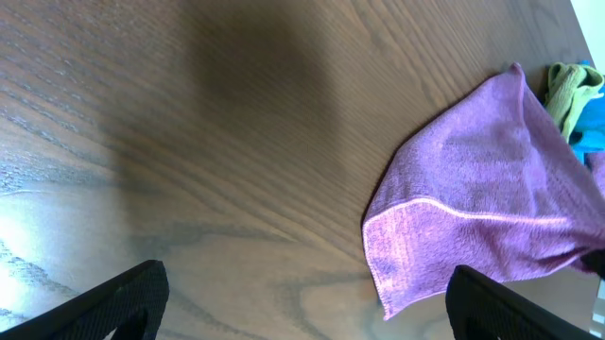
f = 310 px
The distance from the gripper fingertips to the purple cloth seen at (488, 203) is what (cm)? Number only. 29
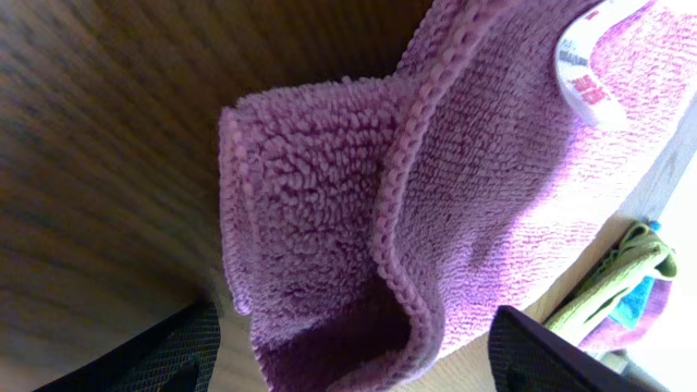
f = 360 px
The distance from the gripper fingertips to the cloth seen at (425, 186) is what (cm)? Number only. 4
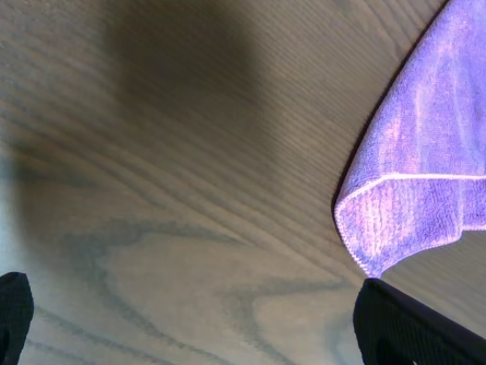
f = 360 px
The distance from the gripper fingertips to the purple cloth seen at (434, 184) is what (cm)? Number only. 30
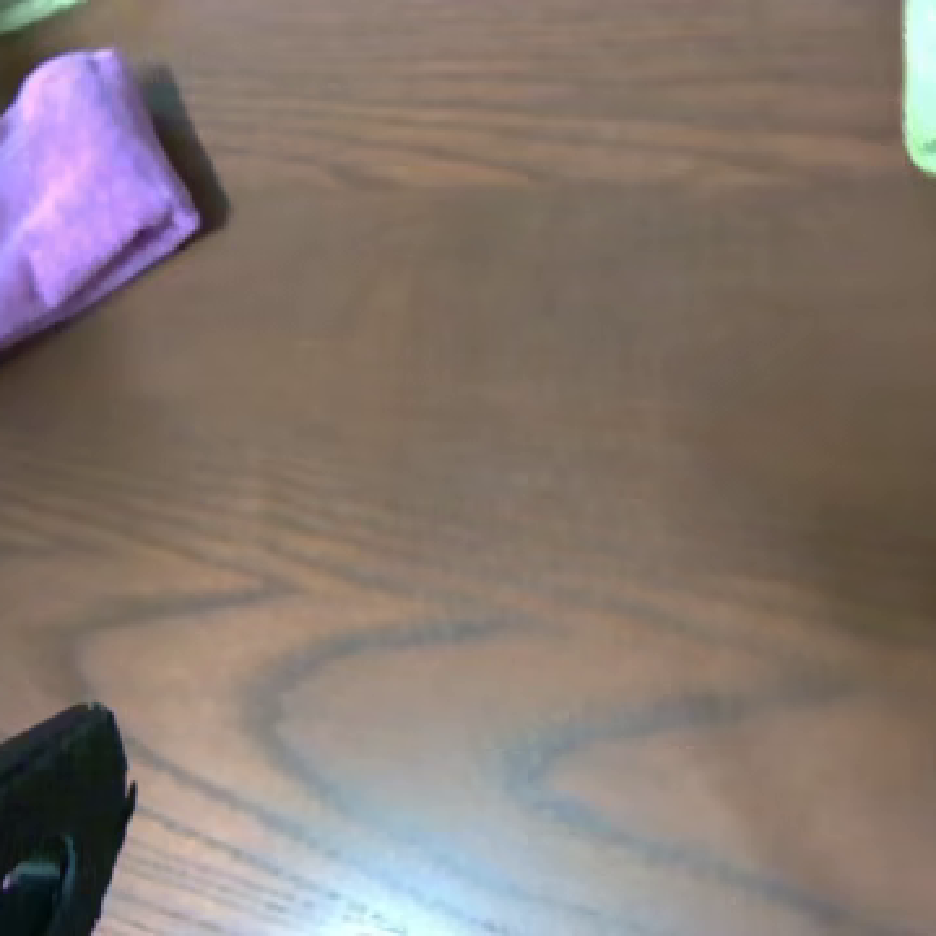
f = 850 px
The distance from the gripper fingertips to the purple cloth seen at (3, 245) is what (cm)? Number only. 40
